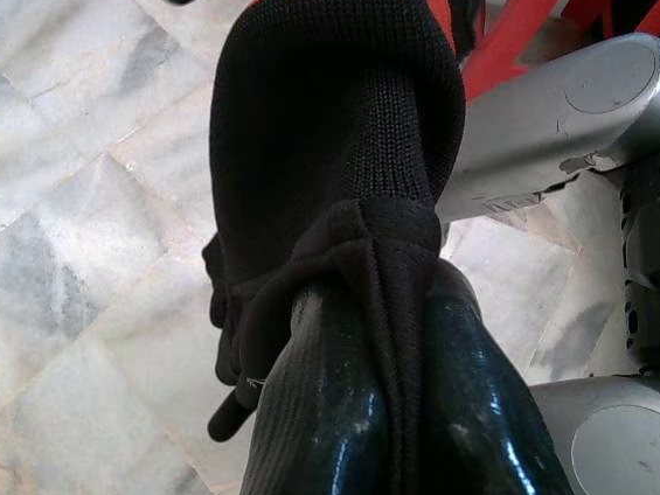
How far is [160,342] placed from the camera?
2.751 feet

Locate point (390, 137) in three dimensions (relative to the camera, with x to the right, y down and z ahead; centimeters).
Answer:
(1.2, -2.1, 9.1)

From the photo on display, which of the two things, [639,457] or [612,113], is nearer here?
[639,457]

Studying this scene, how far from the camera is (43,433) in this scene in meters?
0.781

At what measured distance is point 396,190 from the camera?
0.276ft

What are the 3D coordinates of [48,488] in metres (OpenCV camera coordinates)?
(-0.442, 0.380, 0.758)

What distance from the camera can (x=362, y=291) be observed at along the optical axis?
0.067 meters

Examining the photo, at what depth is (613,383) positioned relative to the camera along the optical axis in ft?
0.785

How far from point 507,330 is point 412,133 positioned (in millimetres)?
879

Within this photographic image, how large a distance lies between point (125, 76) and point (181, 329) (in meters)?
0.552

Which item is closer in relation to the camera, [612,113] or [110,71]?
[612,113]

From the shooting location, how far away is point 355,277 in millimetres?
69

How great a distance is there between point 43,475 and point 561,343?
0.922 metres

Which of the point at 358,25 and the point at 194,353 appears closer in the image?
the point at 358,25

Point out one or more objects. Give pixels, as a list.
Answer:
- knit fabric (331, 189)

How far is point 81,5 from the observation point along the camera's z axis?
3.416ft

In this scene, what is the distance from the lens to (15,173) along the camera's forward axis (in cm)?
91.5

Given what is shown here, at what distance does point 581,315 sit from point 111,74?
1.073 metres
